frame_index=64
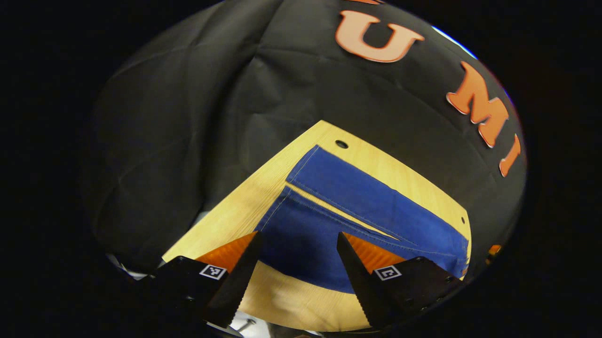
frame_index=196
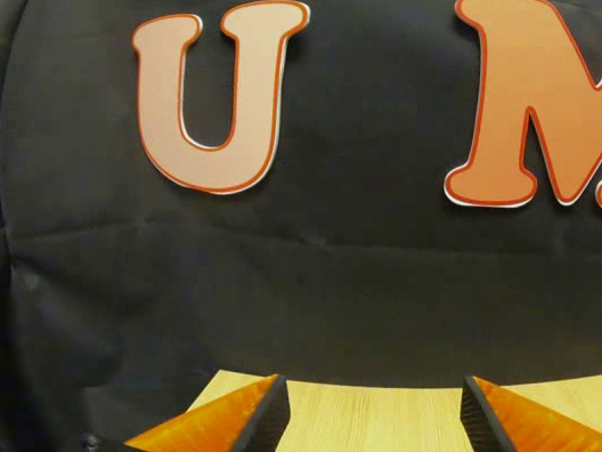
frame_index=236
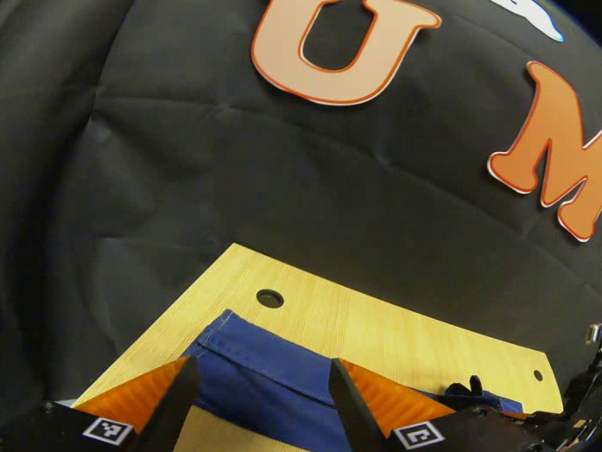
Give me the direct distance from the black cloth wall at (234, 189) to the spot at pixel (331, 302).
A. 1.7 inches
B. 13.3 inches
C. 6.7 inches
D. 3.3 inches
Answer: B.
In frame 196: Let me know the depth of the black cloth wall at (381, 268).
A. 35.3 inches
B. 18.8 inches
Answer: B.
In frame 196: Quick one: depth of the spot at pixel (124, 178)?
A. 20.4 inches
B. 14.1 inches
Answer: A.
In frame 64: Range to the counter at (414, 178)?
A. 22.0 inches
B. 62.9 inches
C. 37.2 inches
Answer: A.
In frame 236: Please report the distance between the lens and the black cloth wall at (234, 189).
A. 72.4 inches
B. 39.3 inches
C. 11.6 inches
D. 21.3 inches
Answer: D.
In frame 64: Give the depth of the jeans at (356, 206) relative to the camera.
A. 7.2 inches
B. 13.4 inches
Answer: B.
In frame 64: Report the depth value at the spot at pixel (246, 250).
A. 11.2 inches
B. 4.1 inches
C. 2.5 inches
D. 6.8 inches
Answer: B.
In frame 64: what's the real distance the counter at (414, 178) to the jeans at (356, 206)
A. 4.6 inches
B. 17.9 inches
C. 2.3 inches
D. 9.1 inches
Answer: B.
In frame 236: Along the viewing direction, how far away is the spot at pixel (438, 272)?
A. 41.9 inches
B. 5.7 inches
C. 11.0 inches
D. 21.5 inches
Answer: D.
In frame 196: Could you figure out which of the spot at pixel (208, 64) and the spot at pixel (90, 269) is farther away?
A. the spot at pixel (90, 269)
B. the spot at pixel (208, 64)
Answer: A.
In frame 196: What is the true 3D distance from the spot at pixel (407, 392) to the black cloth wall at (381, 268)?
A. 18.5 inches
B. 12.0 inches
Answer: B.
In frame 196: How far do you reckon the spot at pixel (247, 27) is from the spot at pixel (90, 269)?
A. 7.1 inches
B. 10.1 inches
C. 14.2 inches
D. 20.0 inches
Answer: D.
